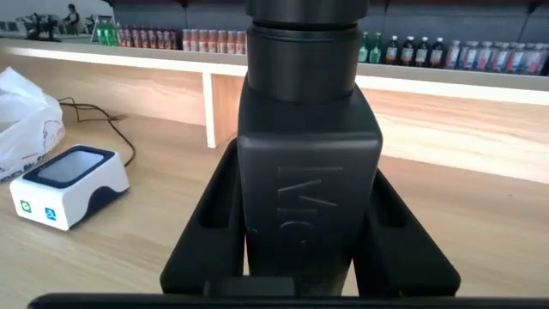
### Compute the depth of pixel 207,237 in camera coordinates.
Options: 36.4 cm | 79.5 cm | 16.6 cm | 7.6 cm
7.6 cm

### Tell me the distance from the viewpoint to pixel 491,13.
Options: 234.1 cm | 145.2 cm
145.2 cm

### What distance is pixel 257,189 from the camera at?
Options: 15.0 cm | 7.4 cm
7.4 cm

